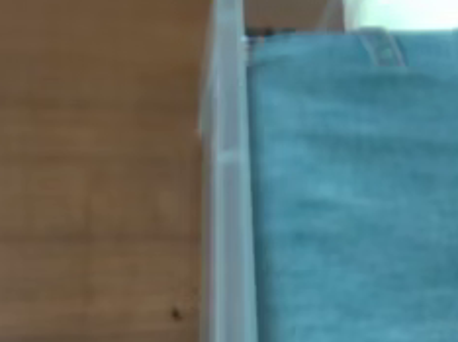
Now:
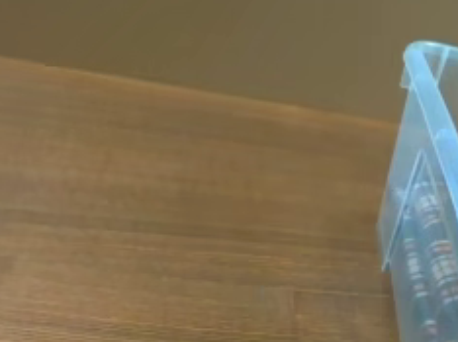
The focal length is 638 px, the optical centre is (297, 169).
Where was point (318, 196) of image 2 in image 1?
[134, 44]
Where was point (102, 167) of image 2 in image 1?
out of view
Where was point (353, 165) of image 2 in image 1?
[181, 1]
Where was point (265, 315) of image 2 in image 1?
[55, 201]
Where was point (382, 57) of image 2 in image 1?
out of view
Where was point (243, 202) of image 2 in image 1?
[42, 57]
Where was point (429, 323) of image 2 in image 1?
hidden
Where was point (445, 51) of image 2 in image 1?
out of view
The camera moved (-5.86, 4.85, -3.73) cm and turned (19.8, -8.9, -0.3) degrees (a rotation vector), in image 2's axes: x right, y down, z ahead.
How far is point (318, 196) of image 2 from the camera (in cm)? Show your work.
Match in image 1: (134, 44)
Lens distortion: small
With the camera's turn undone = (134, 44) rotated by (-19.8, 8.9, 0.3) degrees = (238, 267)
Parallax in x = 238 - 318 = -80 px
Pixels from centre = 238 - 297 = -59 px
Depth = (focal length * move right - pixels from centre * move ahead) / parallax = (638 * (-5.86) - (-59) * (-3.73)) / (-80) = (-3738.68 - 220.07) / (-80) = -3958.75 / (-80) = 49.5 cm
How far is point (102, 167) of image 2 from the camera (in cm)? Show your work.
Match in image 1: out of view, so can't triangulate
Depth by eye ≈ 46.1 cm
